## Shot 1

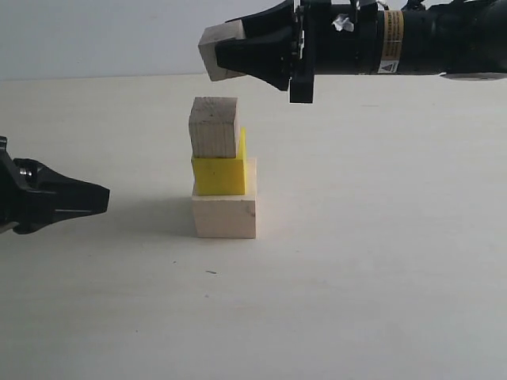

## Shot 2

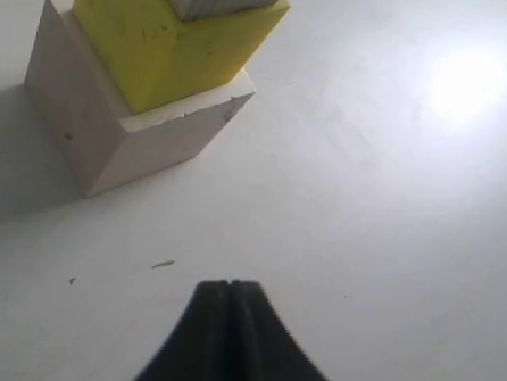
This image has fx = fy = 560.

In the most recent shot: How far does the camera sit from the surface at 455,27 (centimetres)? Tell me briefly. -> Somewhere near 56.1 centimetres.
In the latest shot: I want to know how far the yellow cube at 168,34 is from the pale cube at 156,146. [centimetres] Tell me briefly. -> The distance is about 8.6 centimetres.
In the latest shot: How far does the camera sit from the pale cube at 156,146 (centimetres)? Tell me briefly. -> Roughly 28.4 centimetres from the viewpoint.
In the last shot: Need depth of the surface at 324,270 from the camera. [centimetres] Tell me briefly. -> I'd say 36.9 centimetres.
